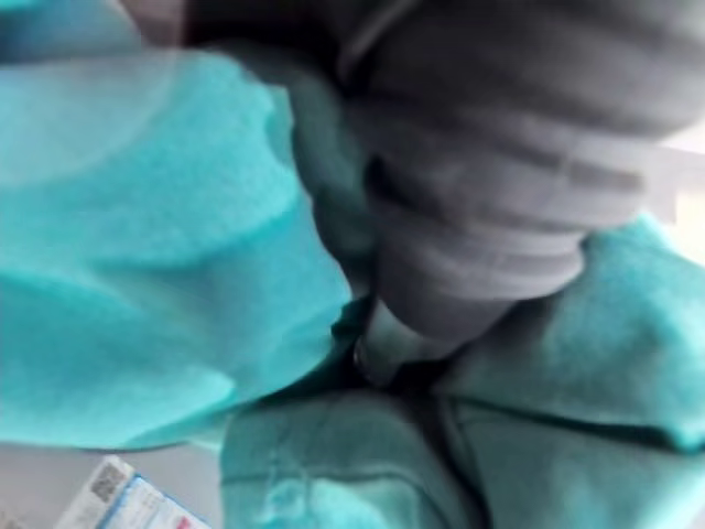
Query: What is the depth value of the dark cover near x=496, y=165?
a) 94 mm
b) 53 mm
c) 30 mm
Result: b)
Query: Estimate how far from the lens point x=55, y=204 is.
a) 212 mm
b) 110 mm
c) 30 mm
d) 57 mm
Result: d)
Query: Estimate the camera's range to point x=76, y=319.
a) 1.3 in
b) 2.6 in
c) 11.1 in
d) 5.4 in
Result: b)
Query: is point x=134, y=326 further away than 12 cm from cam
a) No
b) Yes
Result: a)
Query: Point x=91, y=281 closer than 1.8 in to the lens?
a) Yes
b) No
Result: b)
